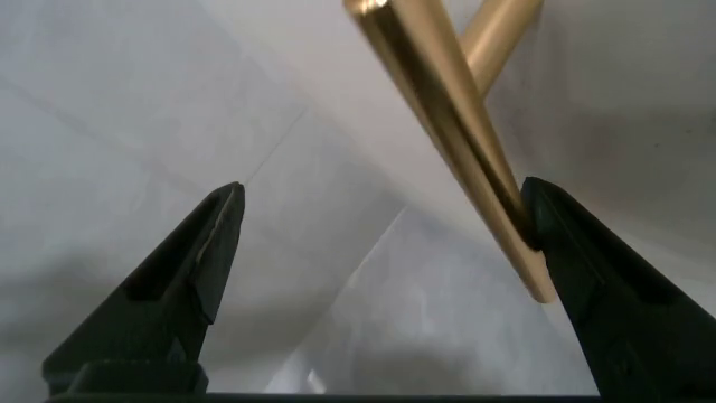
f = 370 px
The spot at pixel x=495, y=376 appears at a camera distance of 0.640 m.
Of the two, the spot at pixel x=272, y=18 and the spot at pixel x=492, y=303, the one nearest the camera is the spot at pixel x=272, y=18.
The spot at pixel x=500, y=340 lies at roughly 0.660 m from the camera.
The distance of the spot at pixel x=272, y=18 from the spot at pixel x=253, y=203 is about 0.317 m.
